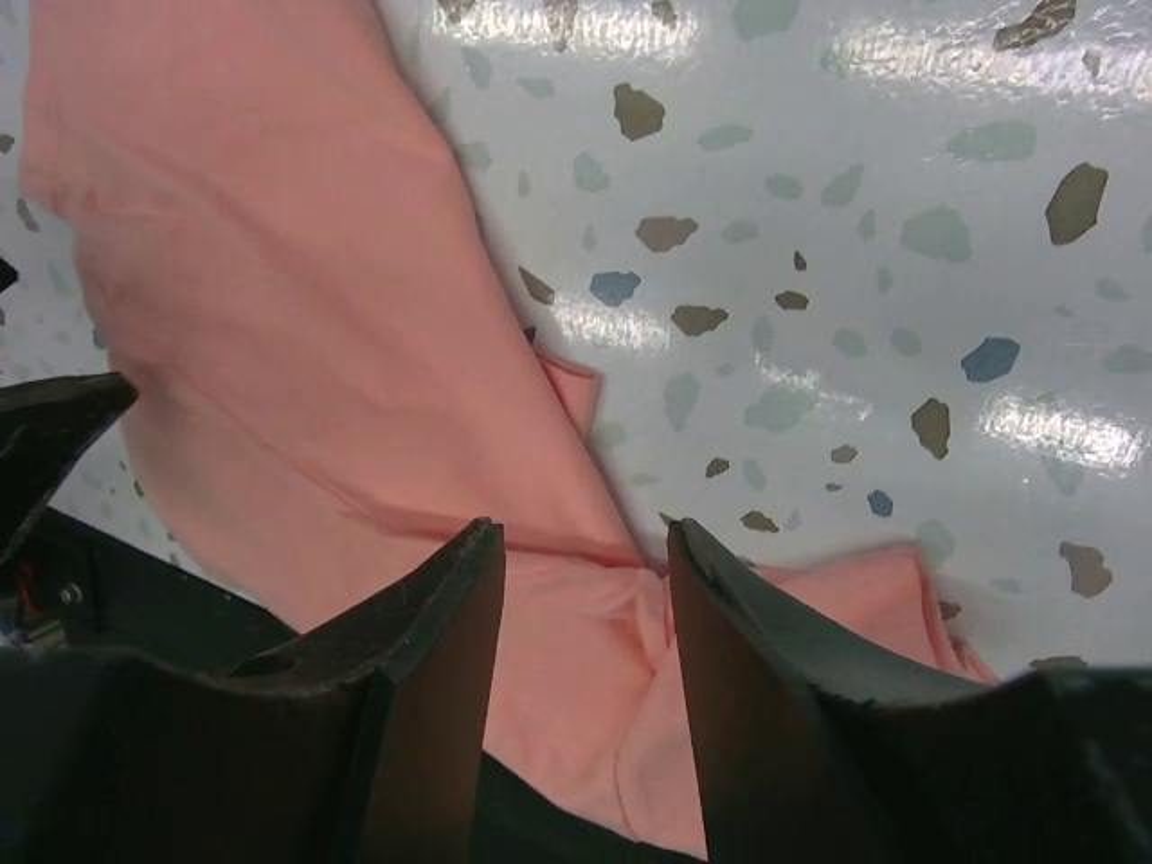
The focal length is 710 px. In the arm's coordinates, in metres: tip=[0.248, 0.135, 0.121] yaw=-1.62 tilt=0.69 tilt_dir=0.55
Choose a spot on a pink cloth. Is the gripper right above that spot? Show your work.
Pink cloth: at (294, 292)
Where the gripper would land: (723, 401)
Gap right in the picture ≈ -0.171 m
Gap up in the picture ≈ 0.032 m
Picture right, in the arm's axes = (cos(yaw), sin(yaw)) = (cos(-1.62), sin(-1.62)) = (-0.049, -0.999)
Picture up, in the arm's axes = (-sin(yaw), cos(yaw)) = (0.999, -0.049)
Move = gap right · picture right + gap up · picture up = -0.171 · (-0.049, -0.999) + 0.032 · (0.999, -0.049) = (0.040, 0.169) m
Target = tip + move = (0.248, 0.135) + (0.040, 0.169) = (0.288, 0.304) m
Distance to move = √(0.040² + 0.169²) = 0.174 m
Lined up (within 0.02 m)? 0.174 ≥ 0.02, so no
